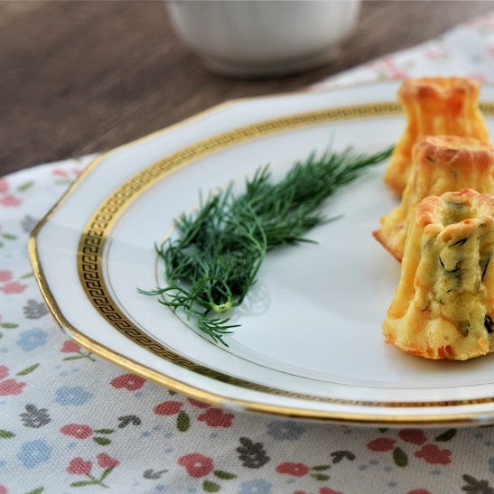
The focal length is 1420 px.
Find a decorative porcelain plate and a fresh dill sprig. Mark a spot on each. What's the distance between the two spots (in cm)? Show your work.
Decorative porcelain plate: pixel (312, 316), depth ≈ 35.1 cm
Fresh dill sprig: pixel (248, 234), depth ≈ 37.2 cm
Gap across the image ≈ 2.8 cm
Depth gap = 37.2 - 35.1 = 2.1 cm
Distance = √(gap across the image² + depth gap²) = √(2.8² + 2.1²) = 3.5 cm
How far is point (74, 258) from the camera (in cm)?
35.1
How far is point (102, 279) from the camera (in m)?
0.347
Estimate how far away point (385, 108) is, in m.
0.439
